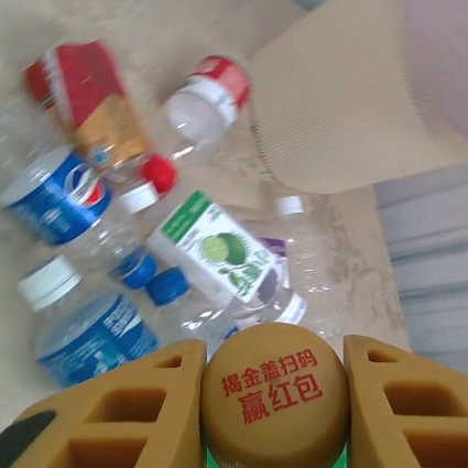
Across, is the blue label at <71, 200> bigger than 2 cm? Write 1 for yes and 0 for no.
1
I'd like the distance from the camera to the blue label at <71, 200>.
27 cm
